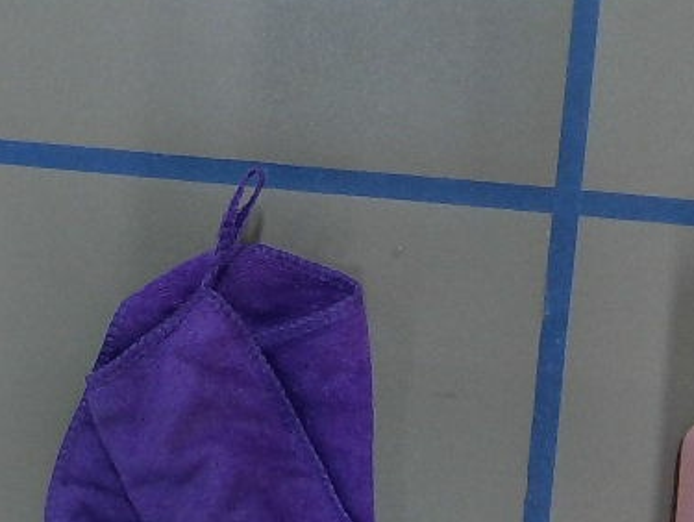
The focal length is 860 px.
Taking 680 mm as the threshold, is the surface at column 498, row 293 beyond it from the camera? -> no
Distance of the cloth @ column 228, row 504 from the lens? -> The cloth @ column 228, row 504 lies at roughly 311 mm from the camera.
